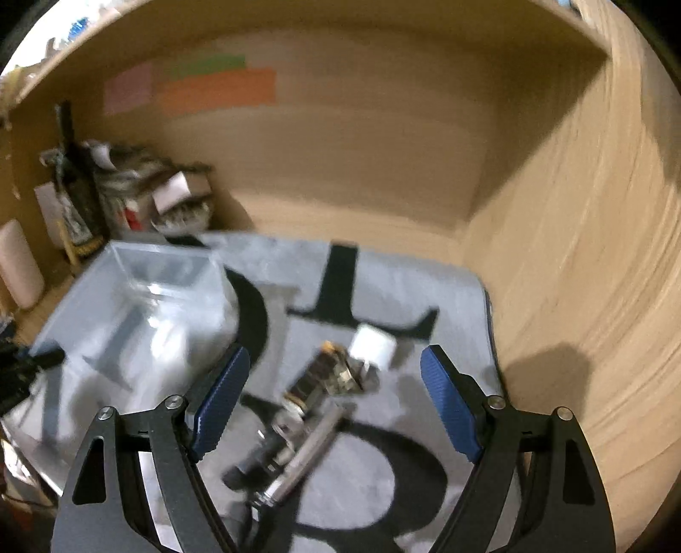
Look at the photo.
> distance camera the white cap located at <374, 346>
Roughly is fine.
0.23 m.
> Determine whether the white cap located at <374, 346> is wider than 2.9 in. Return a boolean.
False
